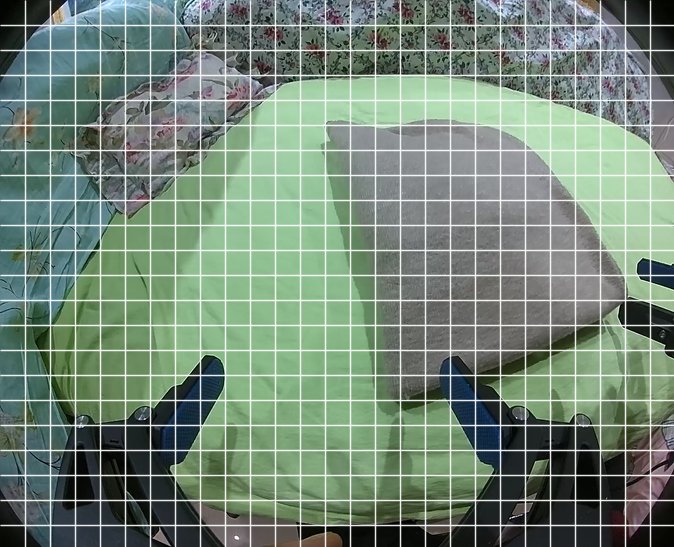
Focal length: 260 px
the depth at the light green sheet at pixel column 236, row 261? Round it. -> It's about 25 centimetres away.
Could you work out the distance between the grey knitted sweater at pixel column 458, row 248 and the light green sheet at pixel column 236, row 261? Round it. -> It comes to 20 centimetres.
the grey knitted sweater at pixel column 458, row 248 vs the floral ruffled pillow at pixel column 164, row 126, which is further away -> The floral ruffled pillow is further away.
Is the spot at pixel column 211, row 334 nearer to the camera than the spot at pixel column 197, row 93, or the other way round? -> The spot at pixel column 211, row 334 is closest.
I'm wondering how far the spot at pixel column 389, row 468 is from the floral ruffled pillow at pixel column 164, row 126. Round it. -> Around 57 centimetres, point to point.
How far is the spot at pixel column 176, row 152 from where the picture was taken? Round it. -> Around 37 centimetres.
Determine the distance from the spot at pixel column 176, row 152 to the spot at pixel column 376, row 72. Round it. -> My estimate is 46 centimetres.
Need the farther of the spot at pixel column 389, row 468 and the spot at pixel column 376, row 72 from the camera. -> The spot at pixel column 376, row 72 is deeper.
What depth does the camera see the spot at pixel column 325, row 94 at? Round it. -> That's 41 centimetres.
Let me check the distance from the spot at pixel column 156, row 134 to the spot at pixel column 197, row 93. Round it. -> roughly 12 centimetres
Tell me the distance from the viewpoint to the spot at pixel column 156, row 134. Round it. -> 33 centimetres or so.
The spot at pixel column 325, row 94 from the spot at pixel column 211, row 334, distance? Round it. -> Looks like 47 centimetres.
